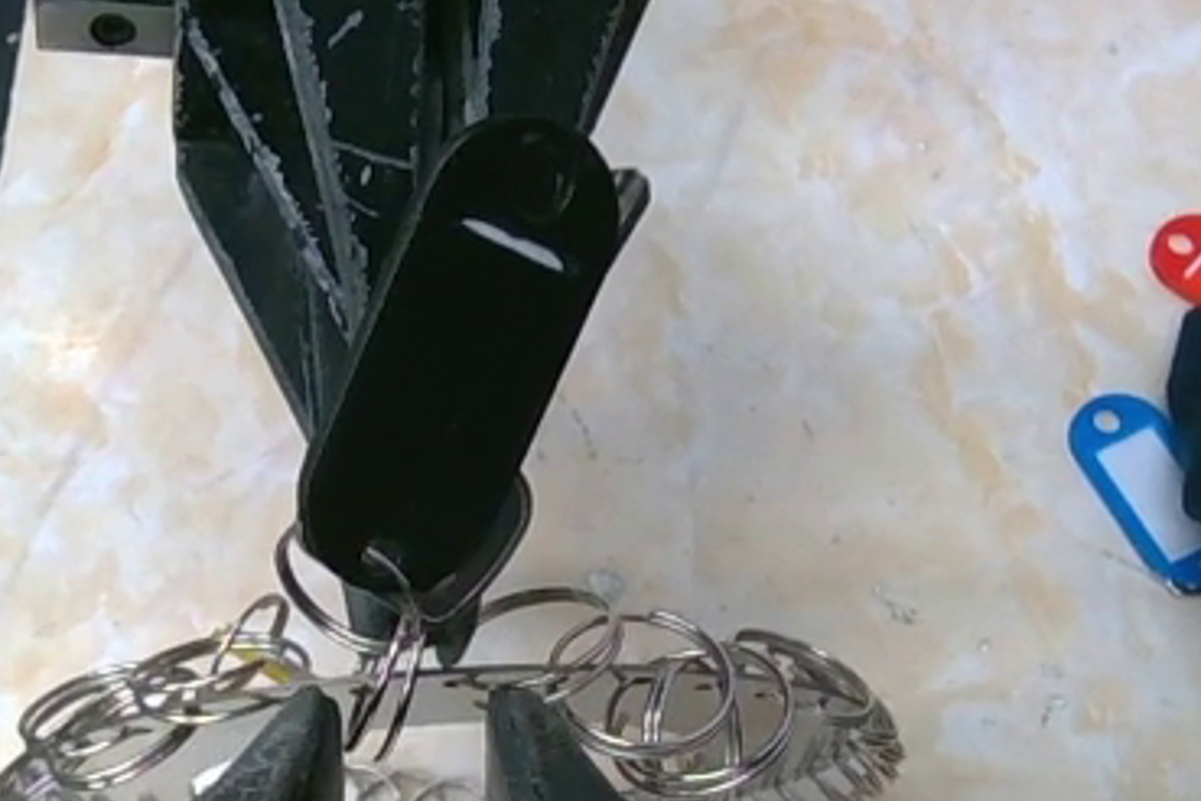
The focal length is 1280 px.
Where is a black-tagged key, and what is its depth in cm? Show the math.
Pixel: (447, 372)
Endpoints: (360, 588), (559, 124)
Span in pixels = √((559 - 360)² + (588 - 124)²) = 505 px
Physical span ≈ 5.2 cm
Distance from the camera = focal length · physical span / span in pixels = 1280 · 5.2 / 505 = 13.2 cm
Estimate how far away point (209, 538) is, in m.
0.309
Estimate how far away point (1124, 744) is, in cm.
27.6
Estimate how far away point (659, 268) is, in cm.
31.9
